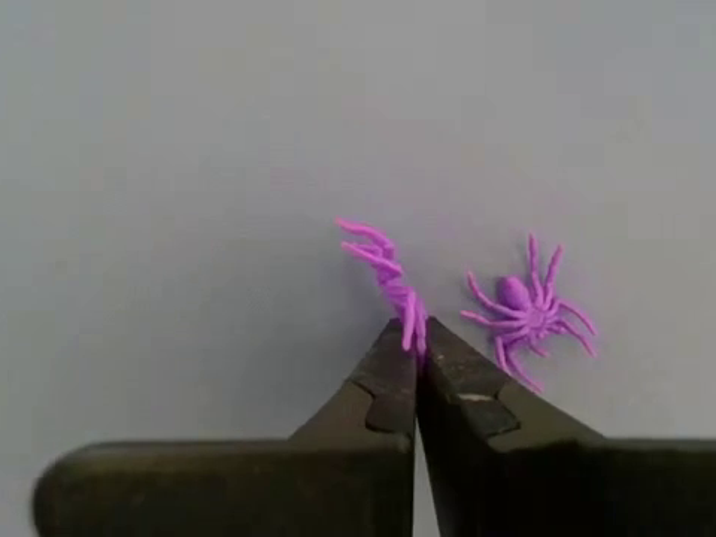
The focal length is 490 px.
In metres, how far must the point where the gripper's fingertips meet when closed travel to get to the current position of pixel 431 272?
0.018

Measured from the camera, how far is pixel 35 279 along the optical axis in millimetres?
100

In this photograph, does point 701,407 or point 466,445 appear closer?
point 466,445

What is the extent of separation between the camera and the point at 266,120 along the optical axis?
0.106 m

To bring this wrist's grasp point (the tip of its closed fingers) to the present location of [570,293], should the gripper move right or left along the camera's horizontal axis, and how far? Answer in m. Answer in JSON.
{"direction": "right", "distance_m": 0.038}

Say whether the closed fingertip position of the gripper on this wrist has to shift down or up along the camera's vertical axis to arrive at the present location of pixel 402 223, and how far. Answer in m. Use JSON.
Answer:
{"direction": "up", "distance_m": 0.029}

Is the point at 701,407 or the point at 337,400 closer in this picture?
the point at 337,400

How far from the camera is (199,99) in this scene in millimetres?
104

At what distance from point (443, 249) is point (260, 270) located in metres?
0.041

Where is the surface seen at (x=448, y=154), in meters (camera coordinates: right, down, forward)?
(0.021, -0.026, 0.111)

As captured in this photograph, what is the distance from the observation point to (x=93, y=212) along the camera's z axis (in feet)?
0.334

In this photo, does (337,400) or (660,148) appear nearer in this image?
(337,400)

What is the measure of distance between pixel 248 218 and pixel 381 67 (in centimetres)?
4.5

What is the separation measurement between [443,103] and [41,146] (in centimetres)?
8.6

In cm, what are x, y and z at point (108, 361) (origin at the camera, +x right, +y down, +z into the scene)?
(-5.2, 1.9, 10.2)

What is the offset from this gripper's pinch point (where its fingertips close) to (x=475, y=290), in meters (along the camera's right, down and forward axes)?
(0.014, -0.014, 0.002)

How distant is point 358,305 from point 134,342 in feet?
0.157

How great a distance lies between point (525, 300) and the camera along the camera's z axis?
0.368ft

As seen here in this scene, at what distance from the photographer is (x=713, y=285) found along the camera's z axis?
0.391 ft

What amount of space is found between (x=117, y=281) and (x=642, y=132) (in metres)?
0.126

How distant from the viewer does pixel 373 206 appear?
0.357 ft

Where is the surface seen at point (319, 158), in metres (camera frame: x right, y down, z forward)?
(-0.008, -0.024, 0.107)

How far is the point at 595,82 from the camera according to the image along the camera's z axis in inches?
4.56

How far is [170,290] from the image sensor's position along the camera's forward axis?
0.103 m

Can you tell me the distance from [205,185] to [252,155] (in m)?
0.012
